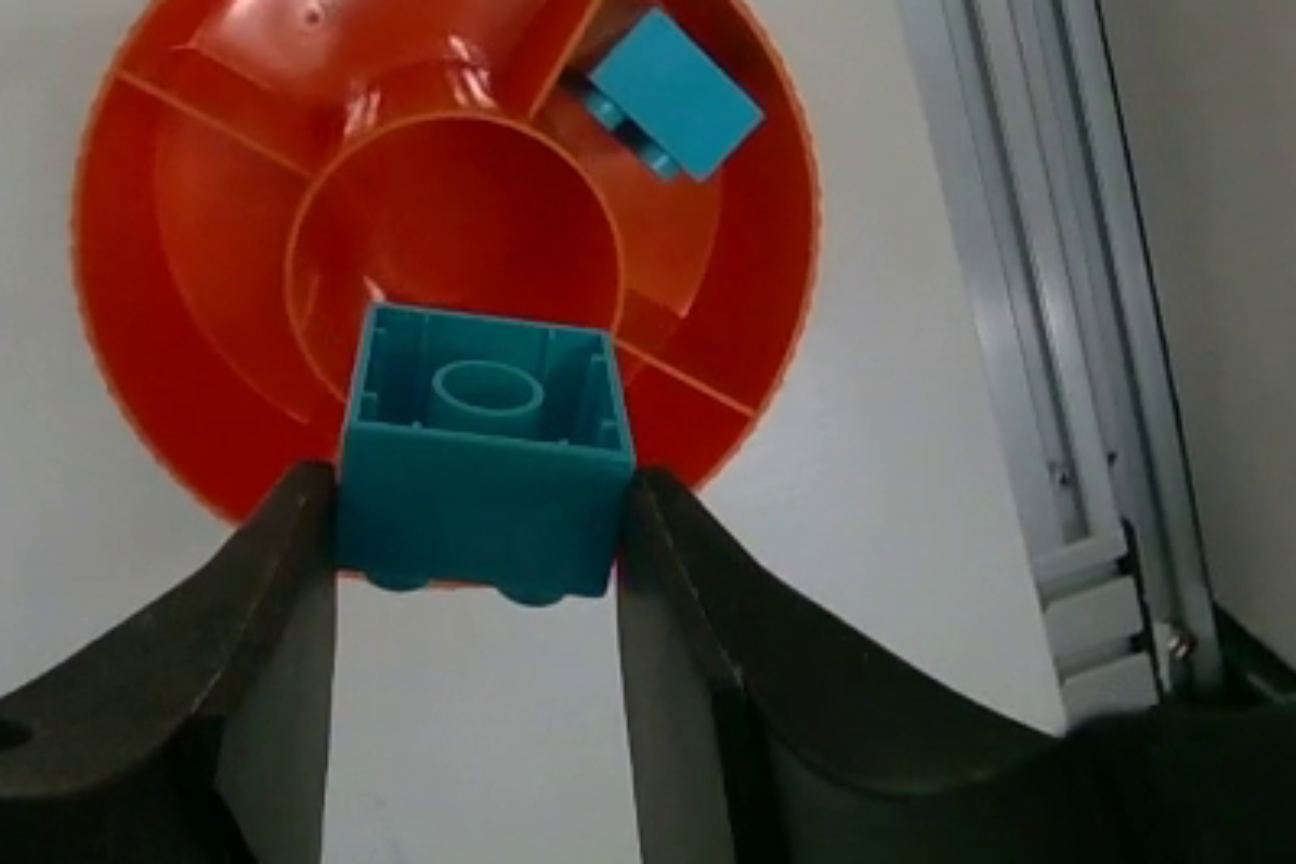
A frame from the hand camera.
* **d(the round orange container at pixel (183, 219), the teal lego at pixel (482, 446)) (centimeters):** 17.5
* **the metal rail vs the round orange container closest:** round orange container
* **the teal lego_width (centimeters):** 3.1
